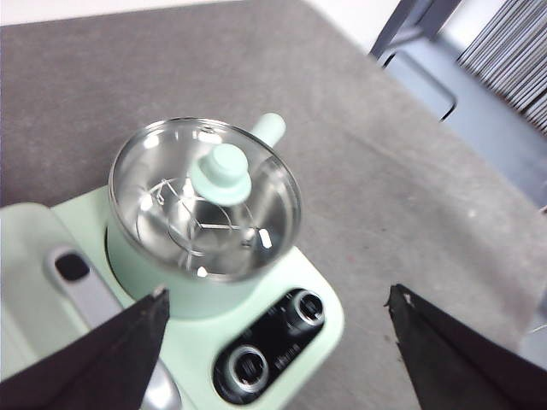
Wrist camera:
Operator: which way to nudge the arm for the lid near (206, 200), left or right
Robot: left
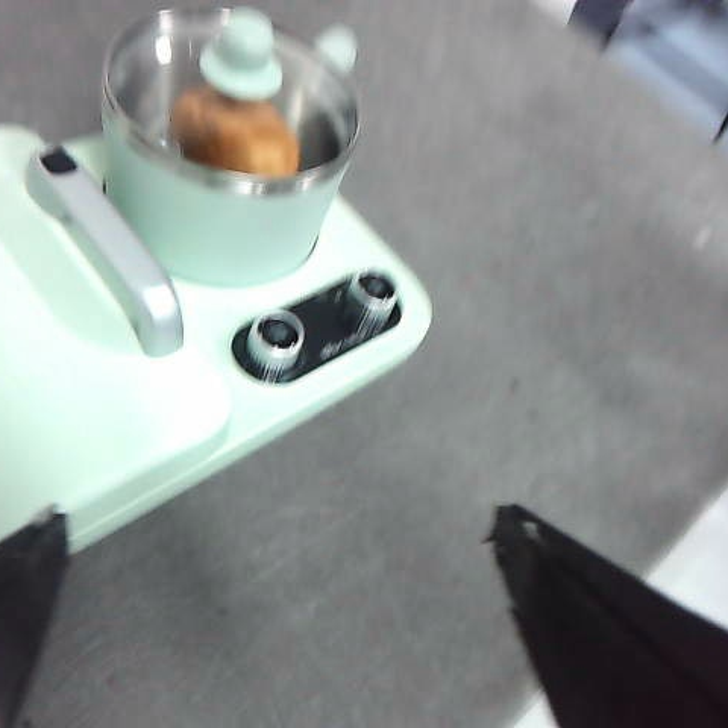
Operator: which way to nudge the arm for the orange-brown potato, left or right
Robot: left
